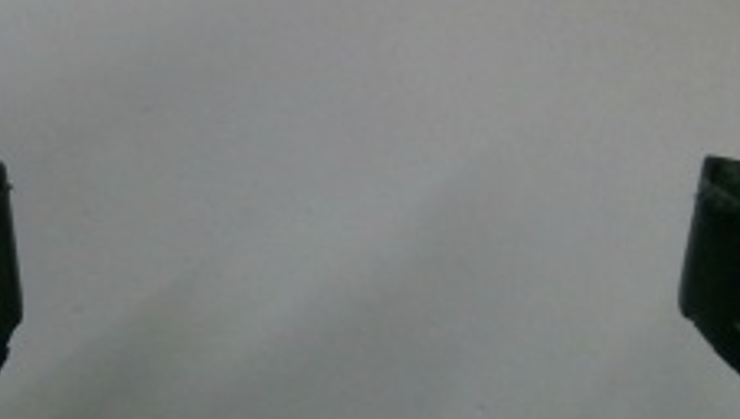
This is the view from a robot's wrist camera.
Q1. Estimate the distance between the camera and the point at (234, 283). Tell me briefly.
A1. It's 13.3cm away.

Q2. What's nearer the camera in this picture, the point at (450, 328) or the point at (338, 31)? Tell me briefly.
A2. Going with the point at (450, 328).

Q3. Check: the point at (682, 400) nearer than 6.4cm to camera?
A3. Nope.

